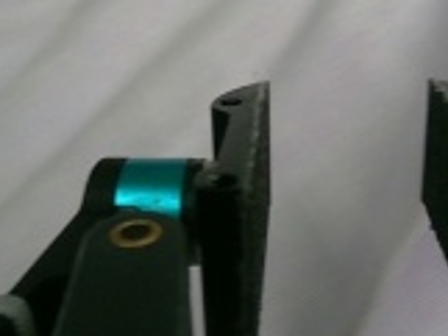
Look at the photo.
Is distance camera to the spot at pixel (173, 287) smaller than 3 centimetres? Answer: no
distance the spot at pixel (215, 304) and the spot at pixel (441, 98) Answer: approx. 5.3 centimetres
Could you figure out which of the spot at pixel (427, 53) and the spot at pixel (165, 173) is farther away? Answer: the spot at pixel (427, 53)
